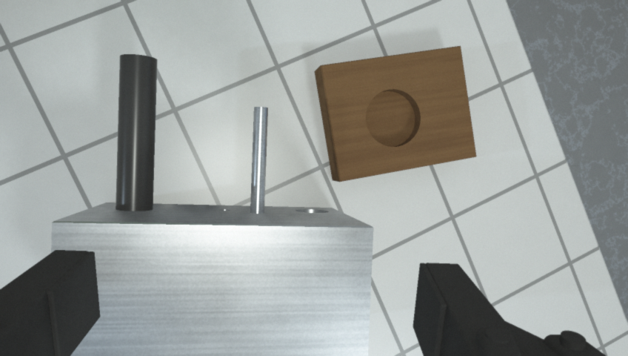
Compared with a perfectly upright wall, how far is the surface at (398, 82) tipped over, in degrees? 90°.
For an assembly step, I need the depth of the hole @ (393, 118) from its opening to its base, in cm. 0.7 cm.
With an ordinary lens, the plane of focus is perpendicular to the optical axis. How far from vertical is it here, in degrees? 80°.
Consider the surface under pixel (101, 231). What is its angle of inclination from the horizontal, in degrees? 0°.
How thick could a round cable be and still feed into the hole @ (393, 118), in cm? 2.6 cm.
